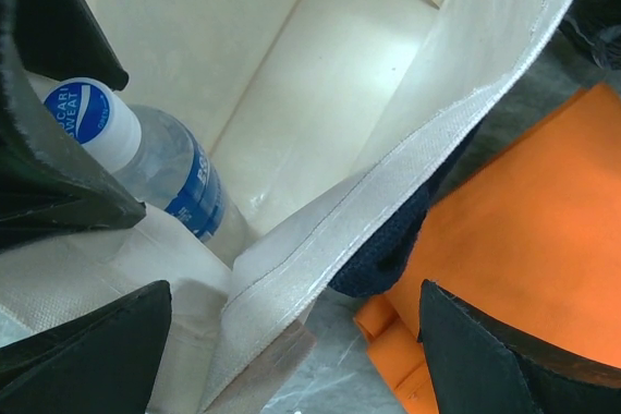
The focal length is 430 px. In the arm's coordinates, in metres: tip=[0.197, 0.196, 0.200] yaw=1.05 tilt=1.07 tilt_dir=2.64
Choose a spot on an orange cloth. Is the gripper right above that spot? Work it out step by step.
Orange cloth: pixel (540, 239)
Where the gripper would land: (292, 293)
Error right in the picture: about 0.171 m
Error up in the picture: about 0.053 m
Picture right, in the arm's axes = (cos(yaw), sin(yaw)) = (cos(1.05), sin(1.05)) = (0.498, 0.867)
Picture up, in the arm's axes = (-sin(yaw), cos(yaw)) = (-0.867, 0.498)
Move = error right * picture right + error up * picture up = 0.171 * (0.498, 0.867) + 0.053 * (-0.867, 0.498) = (0.039, 0.175) m
Goal = tip + move = (0.197, 0.196) + (0.039, 0.175) = (0.236, 0.371) m
Length of the move = sqrt(0.039^2 + 0.175^2) = 0.179 m
Lined up (within 0.02 m)? 0.179 >= 0.02, so no
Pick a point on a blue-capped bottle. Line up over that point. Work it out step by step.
Blue-capped bottle: pixel (141, 144)
Where the gripper would land: (292, 293)
Error right in the picture: about -0.065 m
Error up in the picture: about 0.063 m
Picture right, in the arm's axes = (cos(yaw), sin(yaw)) = (cos(1.05), sin(1.05)) = (0.498, 0.867)
Picture up, in the arm's axes = (-sin(yaw), cos(yaw)) = (-0.867, 0.498)
Move = error right * picture right + error up * picture up = -0.065 * (0.498, 0.867) + 0.063 * (-0.867, 0.498) = (-0.087, -0.025) m
Goal = tip + move = (0.197, 0.196) + (-0.087, -0.025) = (0.110, 0.171) m
Length of the move = sqrt((-0.087)^2 + (-0.025)^2) = 0.091 m
Lined up already (within 0.02 m)? 0.091 >= 0.02, so no
